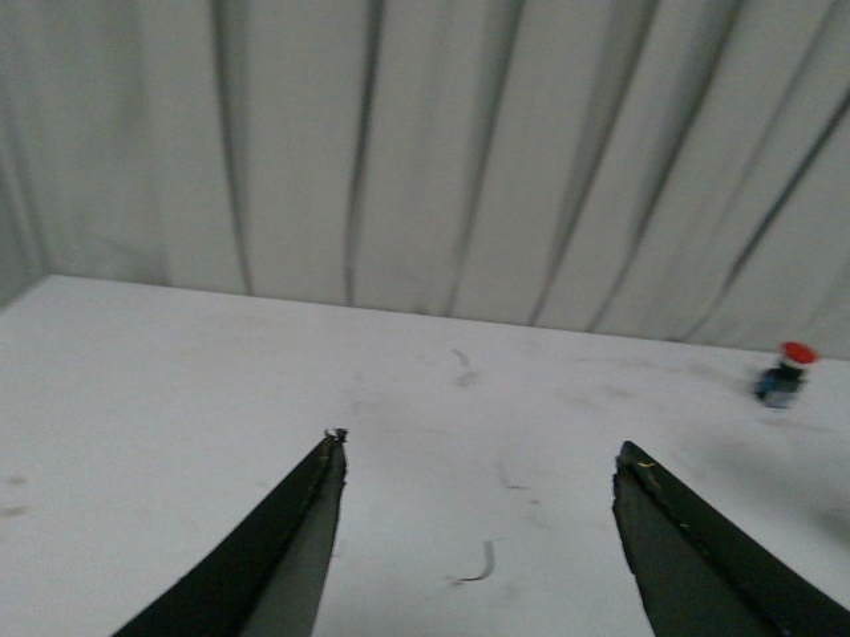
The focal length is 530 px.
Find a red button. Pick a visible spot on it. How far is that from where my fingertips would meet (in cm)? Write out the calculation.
Where the fingertips would meet: at (472, 437), depth ~ 10.2 cm
Red button: at (786, 373), depth ~ 60.7 cm
Ahead = object depth - fingertip depth = 60.7 - 10.2 = 50.5 cm
Right of the fingertips ~ 40.8 cm
Down from the fingertips ~ 3.4 cm
Distance = sqrt(ahead**2 + right**2 + down**2) = sqrt(50.5**2 + 40.8**2 + 3.4**2) = 65.0 cm
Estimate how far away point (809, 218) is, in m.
0.592
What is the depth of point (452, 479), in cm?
46.6
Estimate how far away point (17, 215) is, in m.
0.585
